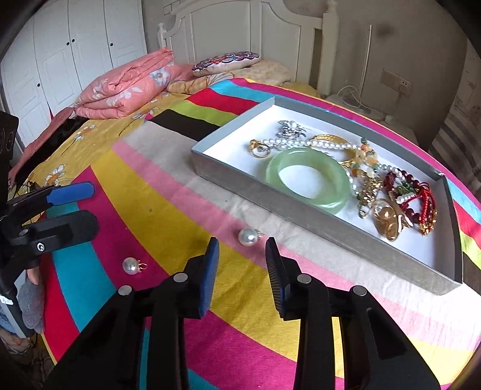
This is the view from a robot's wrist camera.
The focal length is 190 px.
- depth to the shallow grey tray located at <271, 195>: 13.3 centimeters
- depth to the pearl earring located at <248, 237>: 12.6 centimeters
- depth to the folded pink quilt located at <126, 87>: 66.8 centimeters
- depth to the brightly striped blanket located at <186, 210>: 15.5 centimeters
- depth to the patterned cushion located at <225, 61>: 70.0 centimeters
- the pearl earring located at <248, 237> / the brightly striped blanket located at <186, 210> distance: 6.2 centimeters
